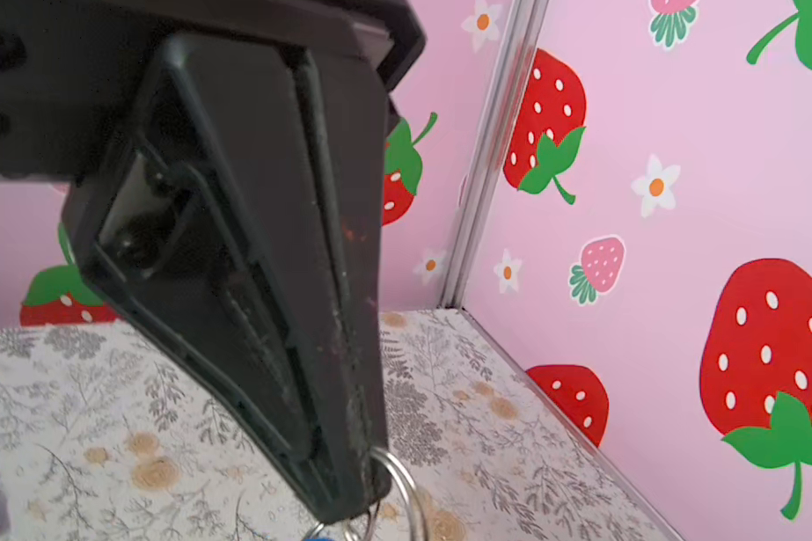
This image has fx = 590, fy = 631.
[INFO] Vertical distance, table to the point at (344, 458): 33.6 cm.
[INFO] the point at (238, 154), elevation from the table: 37.8 cm.
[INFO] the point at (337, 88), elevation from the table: 38.7 cm.
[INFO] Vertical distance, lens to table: 40.8 cm.
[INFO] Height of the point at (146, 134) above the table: 37.6 cm.
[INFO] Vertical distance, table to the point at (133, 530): 0.0 cm.
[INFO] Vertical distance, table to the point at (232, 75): 38.8 cm.
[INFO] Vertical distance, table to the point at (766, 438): 13.1 cm.
